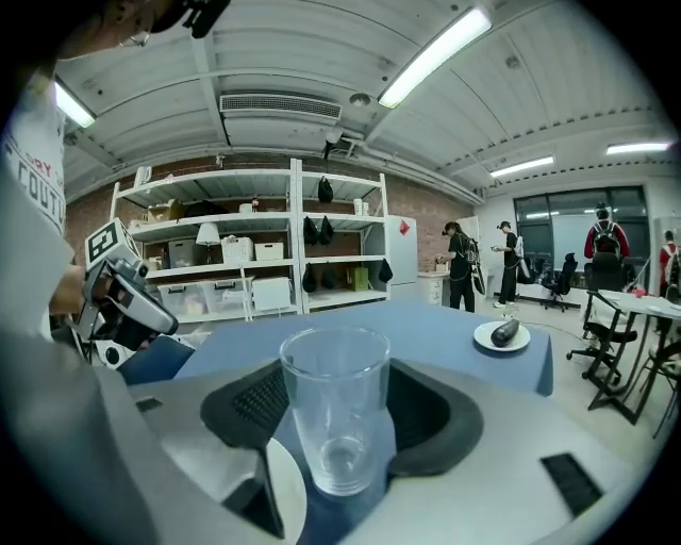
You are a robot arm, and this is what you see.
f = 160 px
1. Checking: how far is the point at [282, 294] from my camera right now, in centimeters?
130.7 centimeters
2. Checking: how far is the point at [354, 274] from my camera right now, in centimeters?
187.5 centimeters
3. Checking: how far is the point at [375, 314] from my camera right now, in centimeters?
55.1 centimeters
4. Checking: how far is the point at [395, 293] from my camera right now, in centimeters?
182.5 centimeters
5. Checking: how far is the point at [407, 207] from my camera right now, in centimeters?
259.2 centimeters
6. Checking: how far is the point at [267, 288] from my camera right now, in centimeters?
125.6 centimeters
